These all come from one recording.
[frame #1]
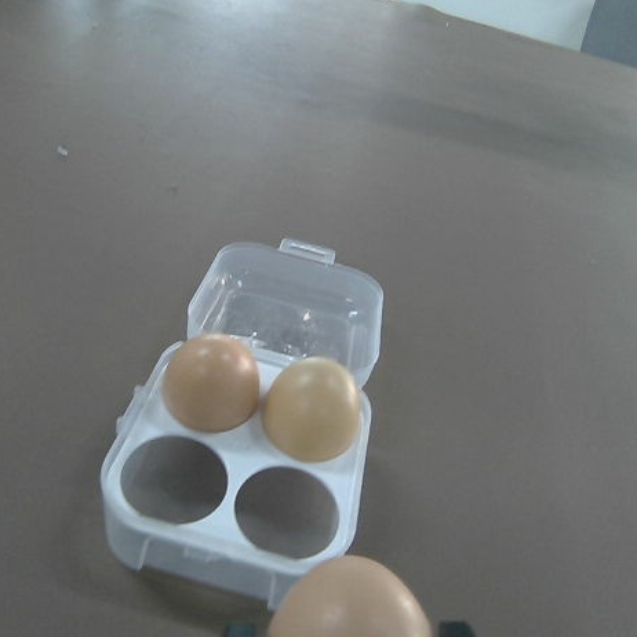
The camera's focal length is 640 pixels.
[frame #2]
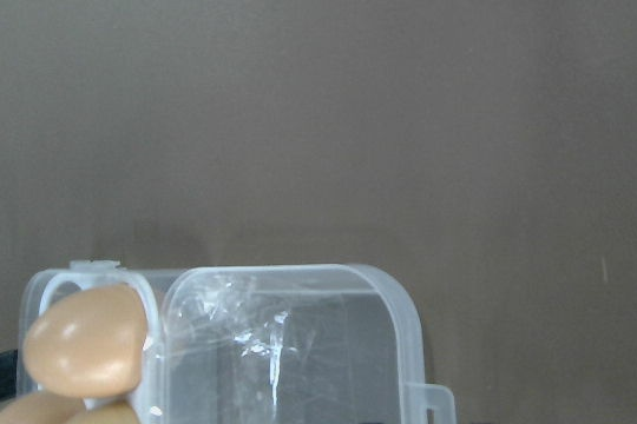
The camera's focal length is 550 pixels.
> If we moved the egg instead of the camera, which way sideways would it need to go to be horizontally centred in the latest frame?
right
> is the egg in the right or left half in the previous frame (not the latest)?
left
